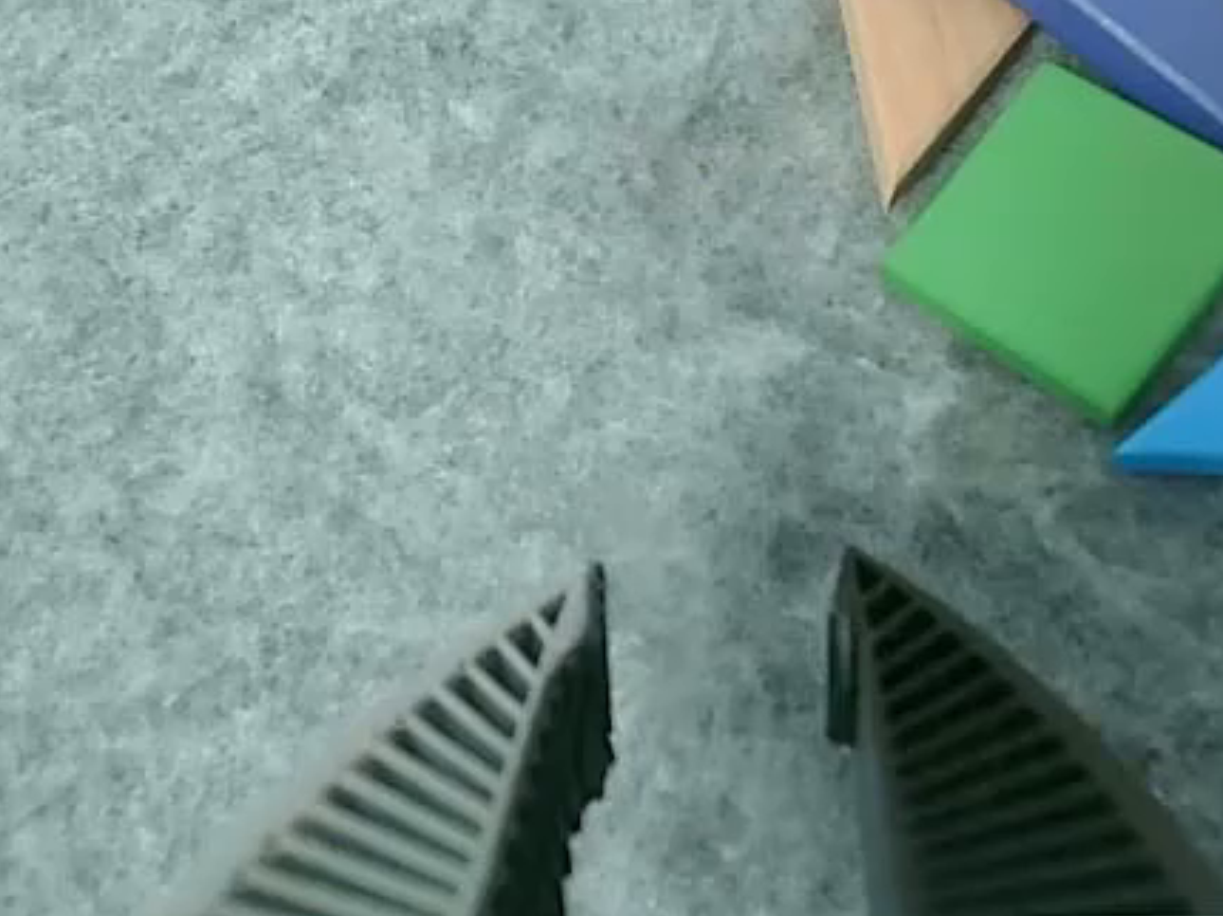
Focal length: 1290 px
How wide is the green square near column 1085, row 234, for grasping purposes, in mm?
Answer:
33 millimetres
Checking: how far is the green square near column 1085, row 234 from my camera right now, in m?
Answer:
0.149 metres
